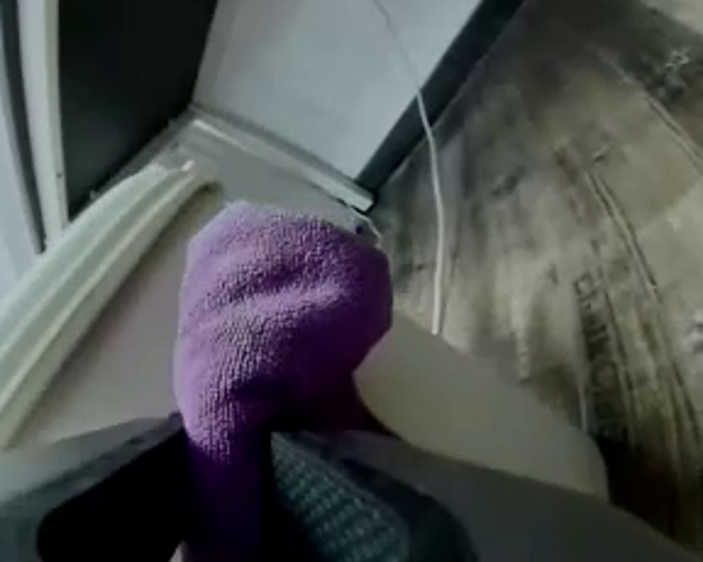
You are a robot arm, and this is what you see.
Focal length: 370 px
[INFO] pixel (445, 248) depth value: 71.1 cm
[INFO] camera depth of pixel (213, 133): 113.8 cm
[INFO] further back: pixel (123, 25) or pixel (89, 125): pixel (89, 125)
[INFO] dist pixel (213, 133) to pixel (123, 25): 65.7 cm
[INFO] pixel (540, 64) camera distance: 64.5 cm
